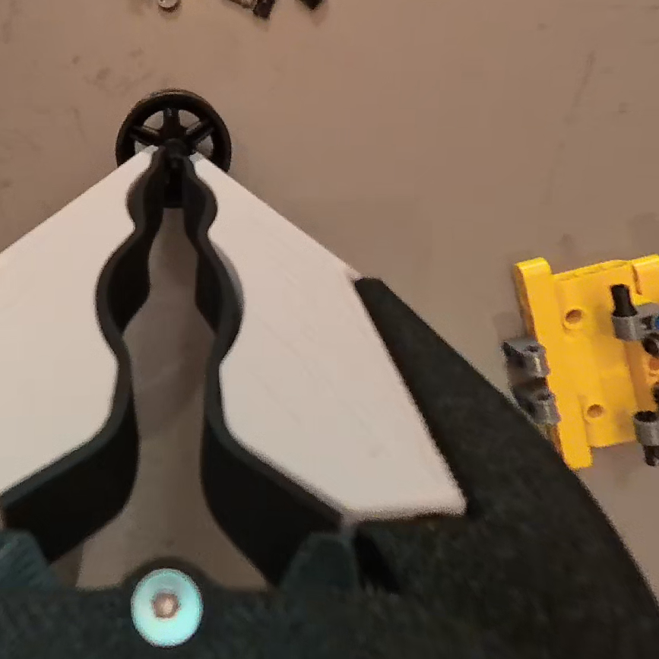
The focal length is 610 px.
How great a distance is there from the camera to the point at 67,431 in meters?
0.069

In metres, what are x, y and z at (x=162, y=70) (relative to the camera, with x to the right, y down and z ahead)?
(-0.052, -0.081, 0.174)

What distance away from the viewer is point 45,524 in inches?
2.59

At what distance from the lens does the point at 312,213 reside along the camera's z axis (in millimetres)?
198

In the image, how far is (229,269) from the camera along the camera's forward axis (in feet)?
0.319

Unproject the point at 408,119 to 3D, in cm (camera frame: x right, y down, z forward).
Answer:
(2.2, -6.6, 19.2)

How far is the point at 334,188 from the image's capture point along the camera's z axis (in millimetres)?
196

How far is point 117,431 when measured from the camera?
0.071 m

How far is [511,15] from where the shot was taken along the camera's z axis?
18.5 cm

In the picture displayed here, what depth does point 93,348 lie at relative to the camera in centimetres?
7.9

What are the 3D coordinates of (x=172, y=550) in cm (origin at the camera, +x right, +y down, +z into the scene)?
(-6.1, 7.8, 23.4)

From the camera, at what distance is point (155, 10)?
167mm
